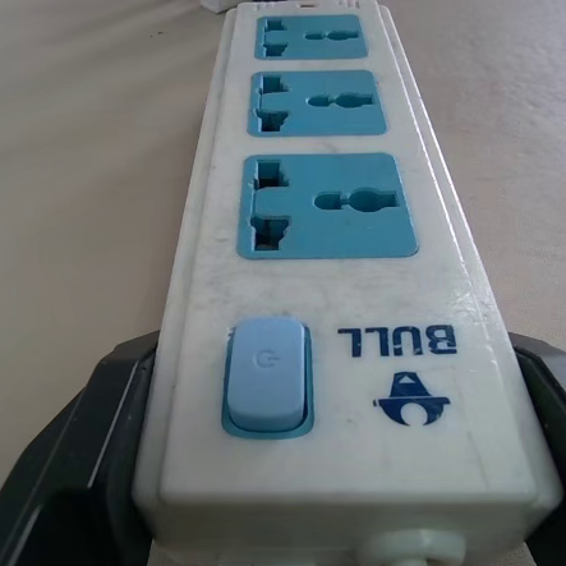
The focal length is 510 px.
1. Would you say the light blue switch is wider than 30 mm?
No
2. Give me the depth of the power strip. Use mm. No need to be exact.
About 68 mm
